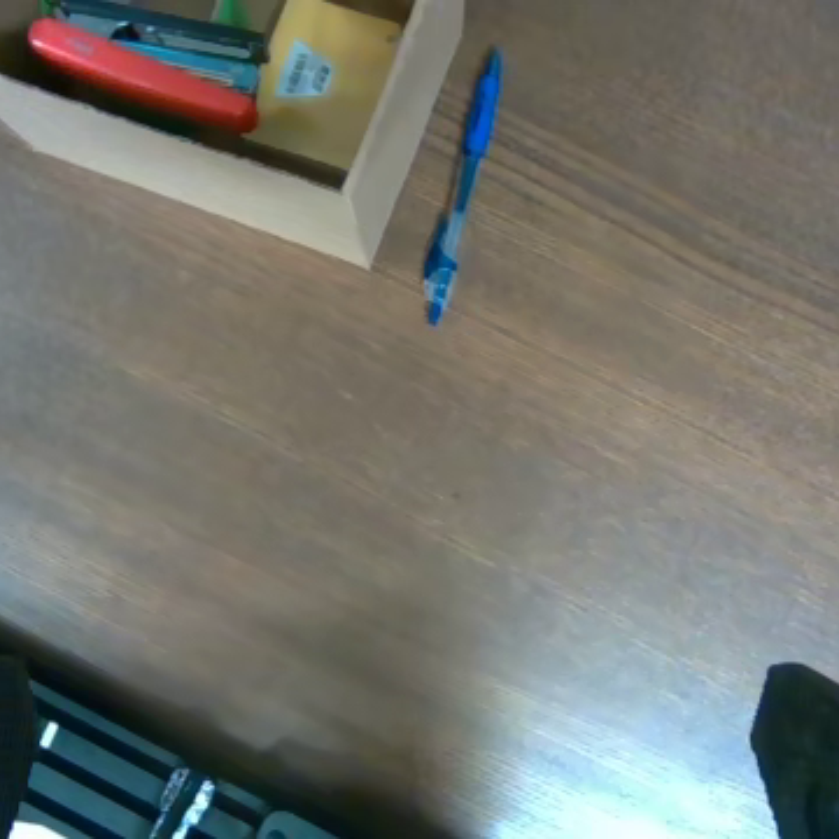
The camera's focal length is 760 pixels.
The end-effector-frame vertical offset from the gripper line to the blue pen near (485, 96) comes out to 6.0 cm up.
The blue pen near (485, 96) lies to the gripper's right.
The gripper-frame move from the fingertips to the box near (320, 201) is 3.4 cm left, 2.3 cm up and 24.4 cm forward.
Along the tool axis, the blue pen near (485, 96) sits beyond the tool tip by 34.6 cm.
